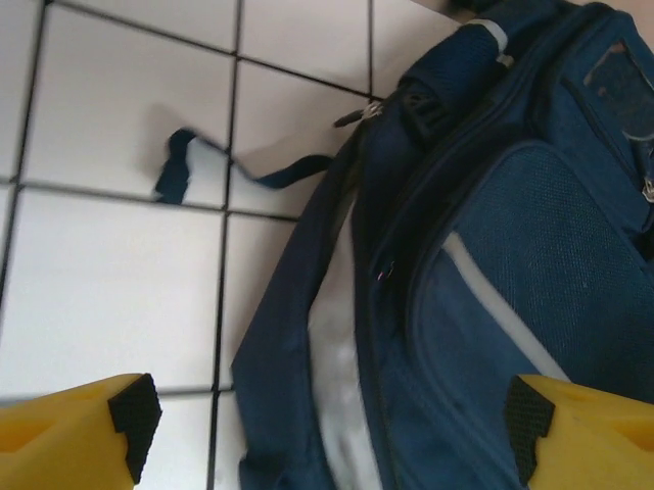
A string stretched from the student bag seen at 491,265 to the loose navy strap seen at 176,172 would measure 0.17 metres.
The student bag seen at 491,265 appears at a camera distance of 0.20 metres.
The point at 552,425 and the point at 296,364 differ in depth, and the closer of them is the point at 552,425.
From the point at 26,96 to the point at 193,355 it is 0.15 metres.
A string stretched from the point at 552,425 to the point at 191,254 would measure 0.19 metres.
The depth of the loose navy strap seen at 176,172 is 0.22 metres.
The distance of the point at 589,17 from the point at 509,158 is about 0.17 metres.
